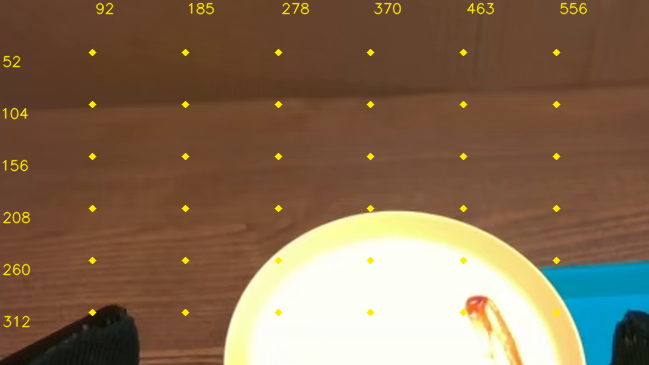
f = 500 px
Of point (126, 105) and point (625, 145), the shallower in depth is point (625, 145).
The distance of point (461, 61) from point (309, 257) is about 39.4 cm.
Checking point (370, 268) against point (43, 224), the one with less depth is point (370, 268).
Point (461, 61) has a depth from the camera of 60.3 cm.
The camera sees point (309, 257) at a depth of 31.6 cm.
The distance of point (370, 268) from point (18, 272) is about 26.3 cm.
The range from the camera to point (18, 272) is 38.9 cm.
